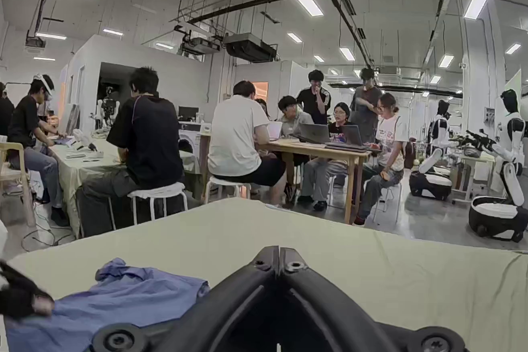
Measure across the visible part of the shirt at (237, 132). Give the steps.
Actual size ≈ 58.9 cm
Edges: (229, 175), (245, 97)
Size in pixels = √((245 − 229)² + (175 − 97)²) = 80 px
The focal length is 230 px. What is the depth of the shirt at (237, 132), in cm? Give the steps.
Depth = focal length × actual size / size in pixels = 230 × 58.9 / 80 = 169.3 cm
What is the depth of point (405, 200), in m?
3.040
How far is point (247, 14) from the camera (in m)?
7.066
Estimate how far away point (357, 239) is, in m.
0.848
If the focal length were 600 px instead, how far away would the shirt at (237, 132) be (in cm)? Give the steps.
Depth = focal length × actual size / size in pixels = 600 × 58.9 / 80 = 441.8 cm
